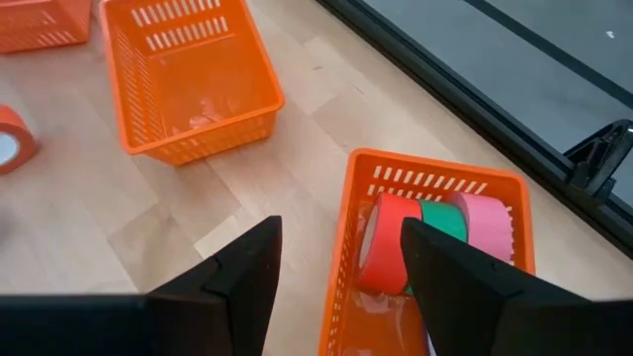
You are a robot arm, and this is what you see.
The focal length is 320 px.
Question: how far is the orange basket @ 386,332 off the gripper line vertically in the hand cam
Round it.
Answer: 12 cm down

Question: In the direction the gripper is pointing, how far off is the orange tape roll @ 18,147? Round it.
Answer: About 15 cm

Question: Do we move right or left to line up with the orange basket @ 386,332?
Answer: Right

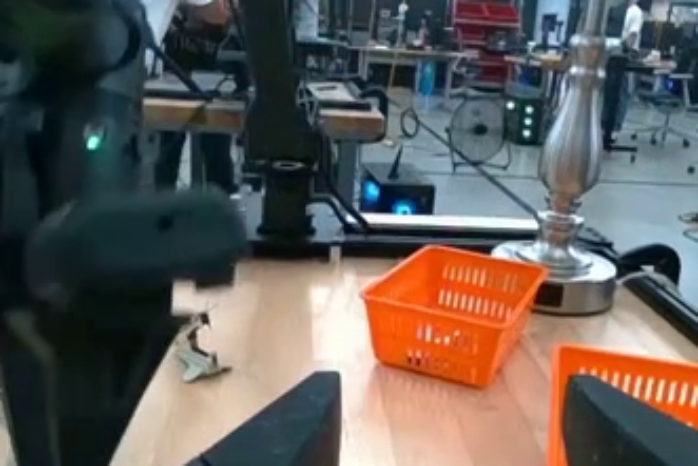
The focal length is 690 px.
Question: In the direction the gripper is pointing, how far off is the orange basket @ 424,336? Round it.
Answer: About 36 cm

